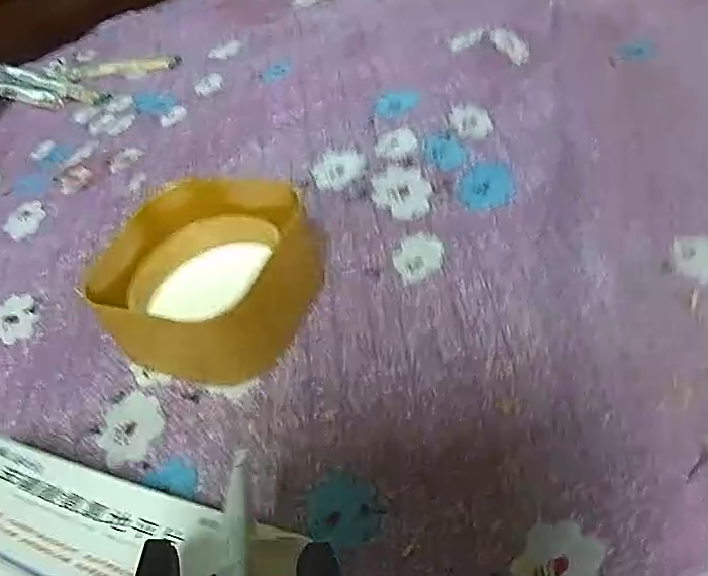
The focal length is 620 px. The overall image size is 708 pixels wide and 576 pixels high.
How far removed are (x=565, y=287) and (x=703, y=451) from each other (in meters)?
0.067

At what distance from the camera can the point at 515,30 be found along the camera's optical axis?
0.324 m

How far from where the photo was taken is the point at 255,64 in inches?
14.44

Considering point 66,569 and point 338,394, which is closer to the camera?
point 66,569

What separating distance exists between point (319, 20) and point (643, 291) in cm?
30.6

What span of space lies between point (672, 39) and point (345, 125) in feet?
0.615

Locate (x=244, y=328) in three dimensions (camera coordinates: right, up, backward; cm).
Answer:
(-3.1, -1.2, -17.6)

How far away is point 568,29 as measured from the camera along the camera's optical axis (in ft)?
1.027

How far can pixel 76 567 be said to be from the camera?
11.8 cm

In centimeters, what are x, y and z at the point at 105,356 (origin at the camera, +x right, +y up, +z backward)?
(-8.8, -2.3, -20.7)

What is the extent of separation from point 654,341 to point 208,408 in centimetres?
13.4

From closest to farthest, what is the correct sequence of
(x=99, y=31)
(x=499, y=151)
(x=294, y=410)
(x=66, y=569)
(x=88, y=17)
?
(x=66, y=569), (x=294, y=410), (x=499, y=151), (x=99, y=31), (x=88, y=17)

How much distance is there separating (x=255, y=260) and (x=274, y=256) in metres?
0.030

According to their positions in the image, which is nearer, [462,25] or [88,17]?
[462,25]

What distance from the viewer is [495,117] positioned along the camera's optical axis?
262 millimetres

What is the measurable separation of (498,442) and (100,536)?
0.334 feet

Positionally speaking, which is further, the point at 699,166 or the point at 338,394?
the point at 699,166

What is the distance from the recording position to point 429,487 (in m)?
0.149

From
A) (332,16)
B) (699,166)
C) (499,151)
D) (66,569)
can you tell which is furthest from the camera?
(332,16)

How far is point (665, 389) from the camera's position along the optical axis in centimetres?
15.1

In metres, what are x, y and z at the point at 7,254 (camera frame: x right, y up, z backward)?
(-0.171, 0.022, -0.278)

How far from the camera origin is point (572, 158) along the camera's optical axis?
9.07 inches

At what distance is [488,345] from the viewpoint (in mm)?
177
